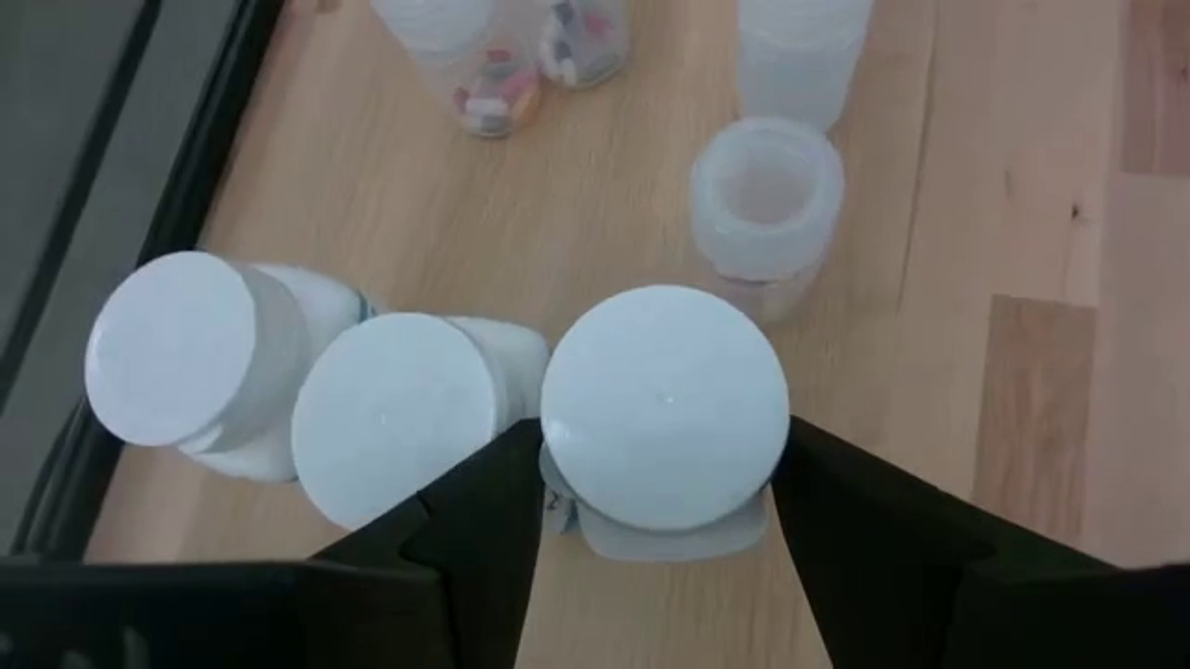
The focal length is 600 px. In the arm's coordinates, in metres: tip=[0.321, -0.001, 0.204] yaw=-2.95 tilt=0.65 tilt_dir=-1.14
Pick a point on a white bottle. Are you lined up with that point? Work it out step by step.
White bottle: at (664, 413)
Spot straight below the gripper: (656, 446)
Gap right in the picture ≈ 0.003 m
Gap up in the picture ≈ 0.004 m
Picture right, in the arm's axes = (cos(yaw), sin(yaw)) = (cos(-2.95), sin(-2.95)) = (-0.982, -0.190)
Picture up, in the arm's axes = (-sin(yaw), cos(yaw)) = (0.190, -0.982)
Move = gap right × picture right + gap up × picture up = 0.003 × (-0.982, -0.190) + 0.004 × (0.190, -0.982) = (-0.002, -0.004) m
Goal = tip + move = (0.321, -0.001) + (-0.002, -0.004) = (0.319, -0.005) m
Length of the move = √((-0.002)² + (-0.004)²) = 0.004 m
Lined up (within 0.02 m)? 0.004 < 0.02, so yes
